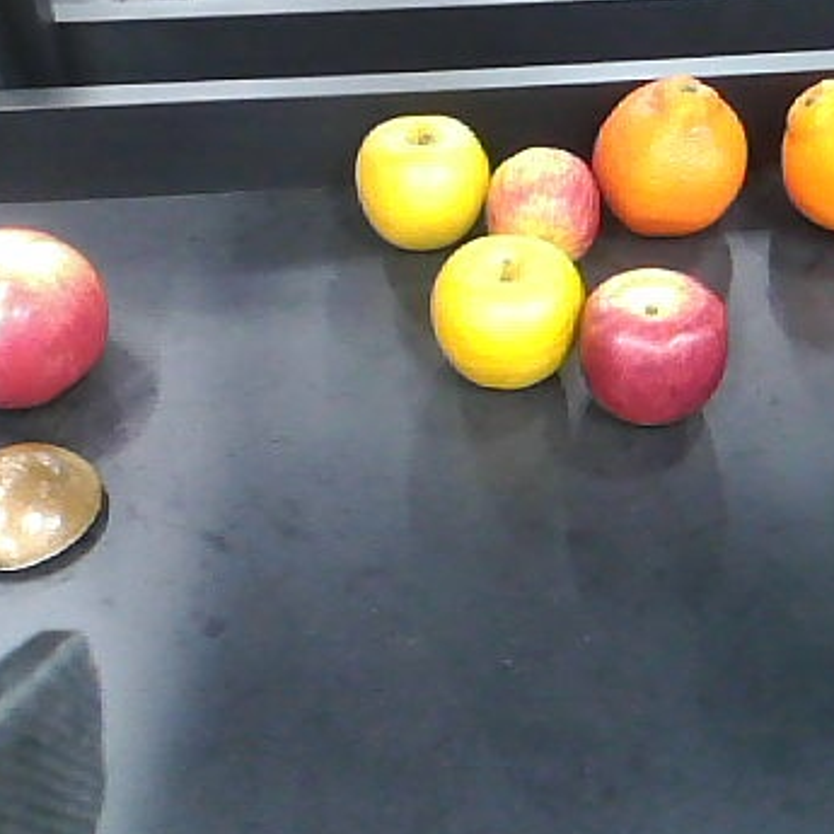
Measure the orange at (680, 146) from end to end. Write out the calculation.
Real span ≈ 9.0 cm
Endpoints: (614, 213), (725, 102)
Span in the image = √((725 - 614)² + (213 - 102)²) = 157 px
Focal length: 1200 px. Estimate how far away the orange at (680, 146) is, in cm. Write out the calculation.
Distance = focal length · real span / span in the image = 1200 · 9.0 / 157 = 68.8 cm
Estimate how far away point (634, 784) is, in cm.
48.5
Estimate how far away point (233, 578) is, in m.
0.557
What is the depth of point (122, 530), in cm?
57.7
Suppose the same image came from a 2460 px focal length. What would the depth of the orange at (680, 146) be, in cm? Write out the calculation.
Distance = focal length · real span / span in the image = 2460 · 9.0 / 157 = 141.0 cm
